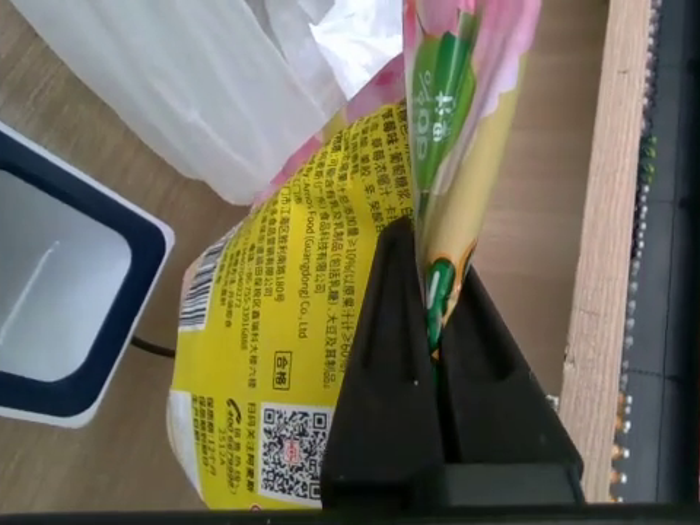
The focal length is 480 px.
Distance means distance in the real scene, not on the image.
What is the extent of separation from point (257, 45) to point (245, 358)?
153mm

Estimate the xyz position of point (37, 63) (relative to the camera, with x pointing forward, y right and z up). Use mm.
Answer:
(227, -145, 93)

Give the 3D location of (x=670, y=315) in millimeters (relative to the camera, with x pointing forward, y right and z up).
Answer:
(1770, 1230, -204)

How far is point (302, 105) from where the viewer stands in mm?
253

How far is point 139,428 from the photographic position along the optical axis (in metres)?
0.302

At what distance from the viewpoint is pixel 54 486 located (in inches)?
10.21

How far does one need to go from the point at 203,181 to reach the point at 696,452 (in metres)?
1.892

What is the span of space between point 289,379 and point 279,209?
48mm

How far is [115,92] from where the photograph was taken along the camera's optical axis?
0.828 feet

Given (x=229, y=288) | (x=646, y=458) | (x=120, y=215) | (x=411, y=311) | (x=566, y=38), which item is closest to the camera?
(x=411, y=311)

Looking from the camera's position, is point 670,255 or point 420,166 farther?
point 670,255

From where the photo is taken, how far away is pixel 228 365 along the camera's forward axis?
143 millimetres

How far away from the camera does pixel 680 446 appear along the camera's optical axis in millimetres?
1587

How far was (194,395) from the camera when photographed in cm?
15.4

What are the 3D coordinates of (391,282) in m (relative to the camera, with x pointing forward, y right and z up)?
(0.100, 0.009, -0.004)

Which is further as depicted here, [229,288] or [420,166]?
[229,288]

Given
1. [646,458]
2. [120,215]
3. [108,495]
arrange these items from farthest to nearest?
[646,458]
[108,495]
[120,215]

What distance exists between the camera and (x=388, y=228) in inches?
4.45

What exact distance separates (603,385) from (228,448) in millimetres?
175

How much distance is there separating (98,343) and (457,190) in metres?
0.195

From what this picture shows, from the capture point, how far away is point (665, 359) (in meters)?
1.724

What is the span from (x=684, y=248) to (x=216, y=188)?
2.060 m
